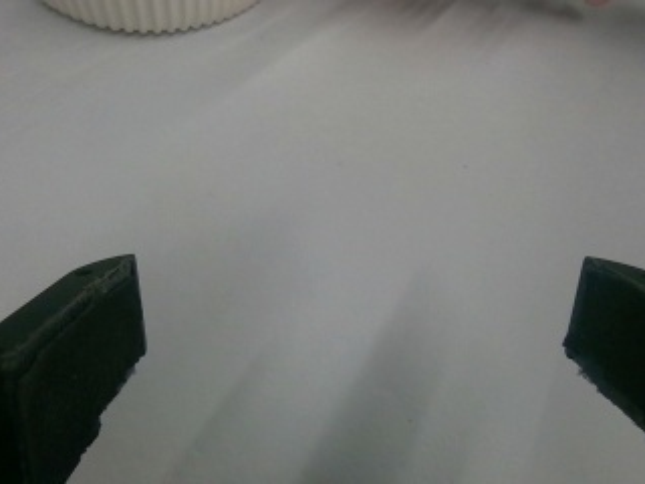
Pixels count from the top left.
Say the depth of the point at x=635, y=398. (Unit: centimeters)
roughly 7.5 centimeters
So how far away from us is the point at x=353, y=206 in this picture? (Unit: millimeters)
roughly 187 millimeters
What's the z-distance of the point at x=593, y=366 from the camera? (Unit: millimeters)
roughly 84 millimeters
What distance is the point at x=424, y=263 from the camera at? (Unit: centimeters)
roughly 17.5 centimeters
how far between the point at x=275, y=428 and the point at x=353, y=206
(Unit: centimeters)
roughly 9.5 centimeters
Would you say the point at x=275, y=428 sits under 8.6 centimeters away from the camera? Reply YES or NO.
NO
